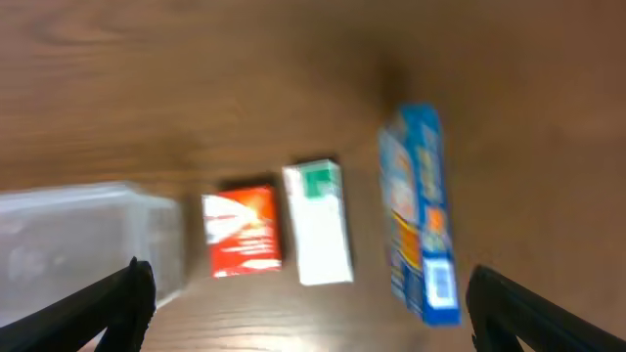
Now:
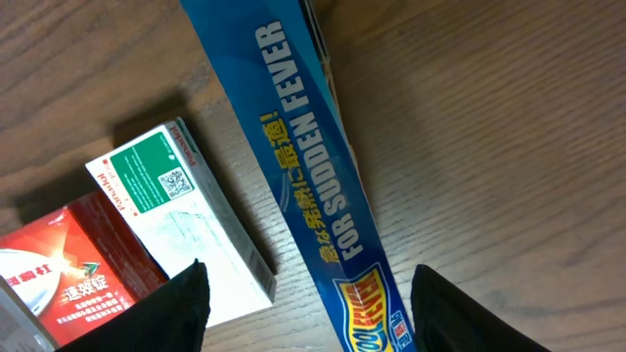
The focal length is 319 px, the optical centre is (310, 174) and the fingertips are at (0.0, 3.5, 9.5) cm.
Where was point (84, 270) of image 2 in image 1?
[261, 222]
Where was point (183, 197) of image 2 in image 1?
[328, 197]
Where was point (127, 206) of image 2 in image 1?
[295, 194]
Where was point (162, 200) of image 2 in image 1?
[317, 196]
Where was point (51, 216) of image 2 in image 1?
[260, 188]
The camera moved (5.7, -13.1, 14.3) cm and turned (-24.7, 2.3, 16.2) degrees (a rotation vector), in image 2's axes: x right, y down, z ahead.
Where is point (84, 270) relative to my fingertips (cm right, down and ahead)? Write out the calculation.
Match in image 1: (261, 222)
Lens distortion: small
Corrected for the turn = (261, 222) rotated by (24.7, -2.3, -16.2) degrees = (243, 98)
Parallax in y = 98 - 270 = -172 px
Pixels from centre = 98 - 174 = -76 px
Depth = (focal length · move down - pixels from centre · move ahead) / parallax = (319 · (-13.1) - (-76) · 14.3) / (-172) = (-4178.9 - (-1086.8)) / (-172) = -3092.1 / (-172) = 18.0 cm
Right of the camera ≈ -12.9 cm
Down from the camera ≈ 5.5 cm
Offset = (right, down, depth) - fingertips = (-12.9, 5.5, 18.0) - (0.0, 3.5, 9.5) = (-12.9, 2.0, 8.5) cm
Between the fingers? no
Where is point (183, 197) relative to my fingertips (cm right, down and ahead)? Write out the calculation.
Match in image 1: (328, 197)
Lens distortion: small
Corrected for the turn = (328, 197) rotated by (24.7, -2.3, -16.2) degrees = (302, 52)
Parallax in y = 52 - 197 = -145 px
Pixels from centre = 52 - 174 = -122 px
Depth = (focal length · move down - pixels from centre · move ahead) / parallax = (319 · (-13.1) - (-122) · 14.3) / (-145) = (-4178.9 - (-1744.6)) / (-145) = -2434.3 / (-145) = 16.8 cm
Right of the camera = (x - centre x) · depth / focal length = (183 - 310) · 16.8 / 319 = -6.7 cm
Down from the camera = (y - centre y) · depth / focal length = (197 - 174) · 16.8 / 319 = 1.2 cm
Offset = (right, down, depth) - fingertips = (-6.7, 1.2, 16.8) - (0.0, 3.5, 9.5) = (-6.7, -2.3, 7.3) cm
Between the fingers? no
